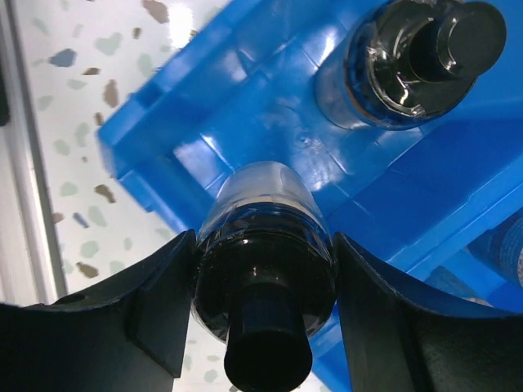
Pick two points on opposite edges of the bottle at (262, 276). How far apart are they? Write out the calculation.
Physical span ≈ 4.9 cm
Edges: (197, 271), (335, 282)
Apparent span = √((335 - 197)² + (282 - 271)²) = 138 px
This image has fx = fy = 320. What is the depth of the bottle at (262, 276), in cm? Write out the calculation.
Depth = focal length × physical span / apparent span = 320 × 4.9 / 138 = 11.4 cm
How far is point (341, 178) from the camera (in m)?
0.262
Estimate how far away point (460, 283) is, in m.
0.204
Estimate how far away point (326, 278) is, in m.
0.111
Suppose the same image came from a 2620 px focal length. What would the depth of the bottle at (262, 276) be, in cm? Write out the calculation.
Depth = focal length × physical span / apparent span = 2620 × 4.9 / 138 = 93.0 cm
